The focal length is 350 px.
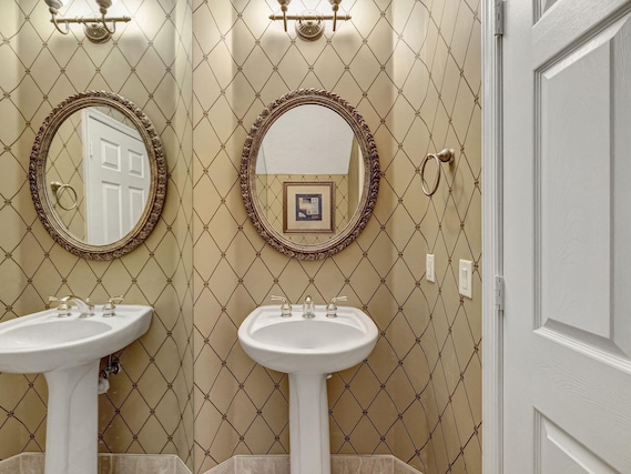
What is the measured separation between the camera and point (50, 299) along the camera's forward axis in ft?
5.24

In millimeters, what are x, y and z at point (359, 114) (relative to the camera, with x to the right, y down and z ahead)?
(216, -598, 1745)

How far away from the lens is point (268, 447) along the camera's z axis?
1.75 metres

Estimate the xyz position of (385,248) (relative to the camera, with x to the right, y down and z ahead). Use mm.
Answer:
(344, 55, 1764)

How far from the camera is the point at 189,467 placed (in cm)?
170

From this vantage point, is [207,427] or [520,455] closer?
[520,455]

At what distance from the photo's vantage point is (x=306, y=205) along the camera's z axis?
1.76 meters

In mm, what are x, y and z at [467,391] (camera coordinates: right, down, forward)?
(515, 524, 1218)

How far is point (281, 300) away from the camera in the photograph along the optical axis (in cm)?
174

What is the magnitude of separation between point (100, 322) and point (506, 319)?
65.1 inches

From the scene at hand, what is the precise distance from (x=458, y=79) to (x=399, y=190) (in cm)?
58

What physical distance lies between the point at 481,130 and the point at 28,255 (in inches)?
83.5

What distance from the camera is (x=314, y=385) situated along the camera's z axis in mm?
1482

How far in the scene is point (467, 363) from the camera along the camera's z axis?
122 cm

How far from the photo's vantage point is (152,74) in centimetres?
176

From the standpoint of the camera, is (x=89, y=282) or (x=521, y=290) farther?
(x=89, y=282)

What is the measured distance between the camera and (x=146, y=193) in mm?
1761

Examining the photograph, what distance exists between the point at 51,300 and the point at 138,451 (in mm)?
870

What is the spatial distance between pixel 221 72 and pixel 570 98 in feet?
4.79

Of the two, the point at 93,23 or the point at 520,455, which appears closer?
the point at 520,455

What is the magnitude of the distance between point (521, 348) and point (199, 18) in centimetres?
188
